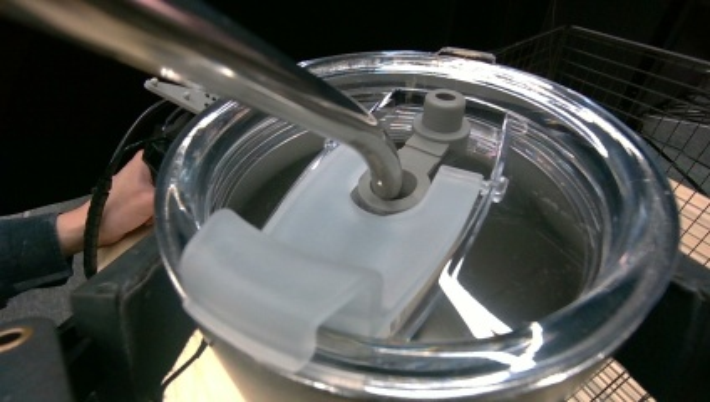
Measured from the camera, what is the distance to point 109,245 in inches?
14.97

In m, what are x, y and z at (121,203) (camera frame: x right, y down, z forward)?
(-0.224, 0.003, 0.349)

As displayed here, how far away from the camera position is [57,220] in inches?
14.11

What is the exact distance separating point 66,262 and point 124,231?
0.216ft

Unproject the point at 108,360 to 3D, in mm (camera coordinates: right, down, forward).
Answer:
(-41, 27, 61)

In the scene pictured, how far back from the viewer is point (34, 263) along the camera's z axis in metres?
0.343

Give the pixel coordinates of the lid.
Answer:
(419, 220)

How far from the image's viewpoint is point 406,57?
0.140 meters

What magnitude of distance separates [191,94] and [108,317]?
312 mm

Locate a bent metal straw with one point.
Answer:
(253, 76)

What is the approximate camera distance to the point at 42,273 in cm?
35.3

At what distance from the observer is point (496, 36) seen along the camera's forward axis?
4.869 feet

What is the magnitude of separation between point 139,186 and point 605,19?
157.4 cm

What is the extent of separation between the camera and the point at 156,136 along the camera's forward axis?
1.103 ft

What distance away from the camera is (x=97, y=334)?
0.059 meters
